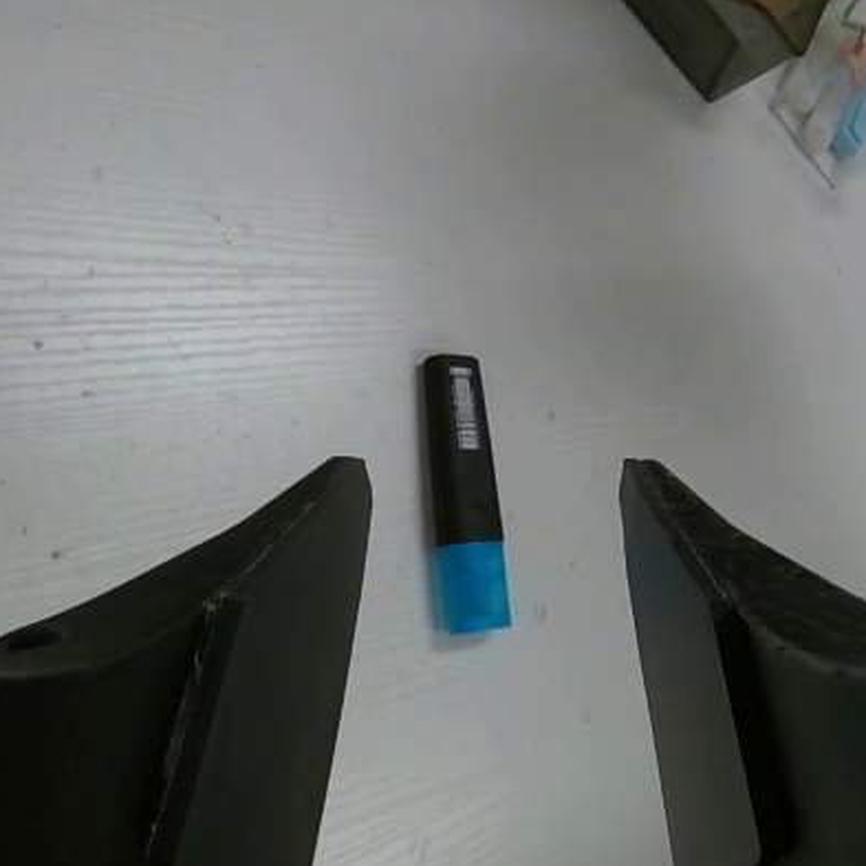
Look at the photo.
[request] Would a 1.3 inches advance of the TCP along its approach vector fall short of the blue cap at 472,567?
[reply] Yes.
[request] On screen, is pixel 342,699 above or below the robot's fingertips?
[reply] In the image, pixel 342,699 is below the robot's fingertips.
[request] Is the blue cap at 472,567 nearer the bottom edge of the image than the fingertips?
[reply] Yes.
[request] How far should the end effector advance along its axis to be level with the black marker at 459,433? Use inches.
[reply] The black marker at 459,433: 4.2 inches.
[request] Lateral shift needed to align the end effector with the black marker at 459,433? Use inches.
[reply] Probably 0.7 inches left.
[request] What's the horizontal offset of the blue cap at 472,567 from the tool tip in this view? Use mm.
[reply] 13 millimetres left or so.
